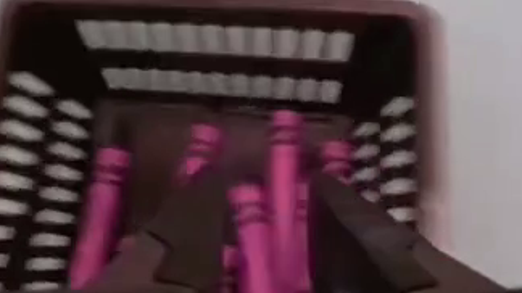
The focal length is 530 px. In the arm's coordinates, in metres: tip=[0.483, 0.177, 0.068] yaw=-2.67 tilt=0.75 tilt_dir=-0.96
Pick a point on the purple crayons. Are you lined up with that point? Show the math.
Purple crayons: at (253, 248)
Spot straight below the gripper: (277, 232)
Offset right in the picture ≈ -0.006 m
Offset up in the picture ≈ -0.006 m
Picture right, in the arm's axes = (cos(yaw), sin(yaw)) = (cos(-2.67), sin(-2.67)) = (-0.891, -0.454)
Picture up, in the arm's axes = (-sin(yaw), cos(yaw)) = (0.454, -0.891)
Move = offset right × picture right + offset up × picture up = -0.006 × (-0.891, -0.454) + (-0.006) × (0.454, -0.891) = (0.003, 0.008) m
Target = tip + move = (0.483, 0.177) + (0.003, 0.008) = (0.486, 0.185) m
Distance to move = √(0.003² + 0.008²) = 0.009 m
Lined up (within 0.02 m)? 0.009 < 0.02, so yes
